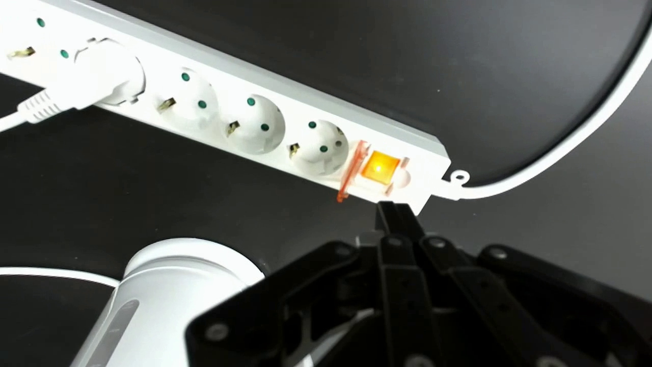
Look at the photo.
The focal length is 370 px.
Question: Is the white plug at 109,71 nearer than 36 cm to the camera or not?
Answer: Yes

Question: The spot at pixel 619,138: less than 57 cm from camera?
Answer: Yes

Question: Now determine: the small rocker switch at 381,167 or the spot at pixel 429,306, which is farther from the camera?
Answer: The small rocker switch at 381,167

Question: Please tell me the depth of the white power strip at 423,176 as seen from the camera.
Answer: 24.9 cm

Question: Not the pixel distance, the real one: how far is the white plug at 109,71 from the spot at pixel 619,138?
Answer: 34.4 cm

Question: Depth of the spot at pixel 322,189 minus depth of the spot at pixel 35,120?
Answer: 9.2 cm

Question: How far does the spot at pixel 11,163 lie from the point of view of this shot?
Answer: 28.8 cm

